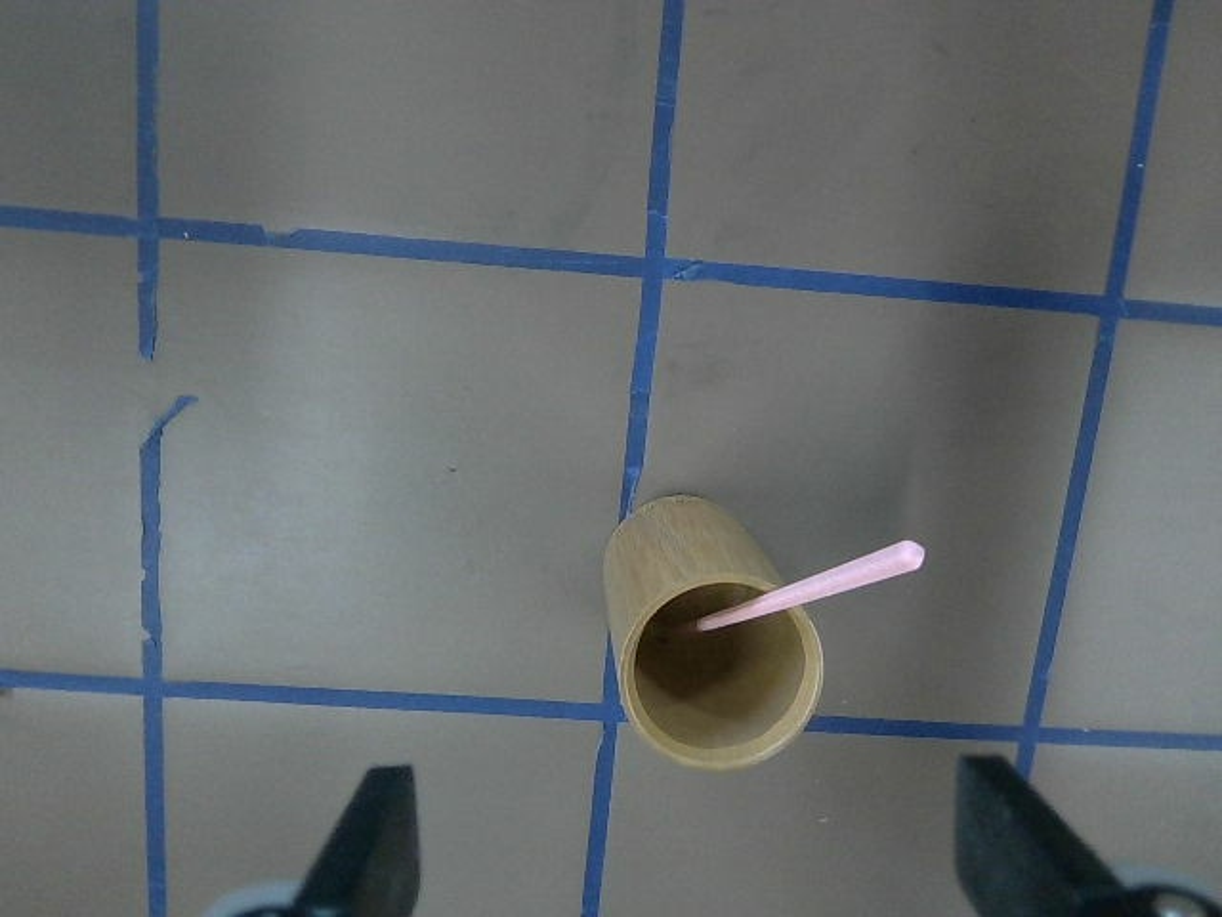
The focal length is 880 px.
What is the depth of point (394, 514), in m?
0.459
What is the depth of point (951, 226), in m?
0.443
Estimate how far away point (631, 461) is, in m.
0.459
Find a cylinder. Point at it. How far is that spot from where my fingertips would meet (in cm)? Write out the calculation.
Where the fingertips would meet: at (681, 784), depth ≈ 16.0 cm
Cylinder: at (718, 698), depth ≈ 40.0 cm
Ahead = object depth − fingertip depth = 40.0 − 16.0 = 24.0 cm
Right of the fingertips ≈ 3.3 cm
Down from the fingertips ≈ 5.1 cm
Distance = √(ahead² + right² + down²) = √(24.0² + 3.3² + 5.1²) = 24.8 cm
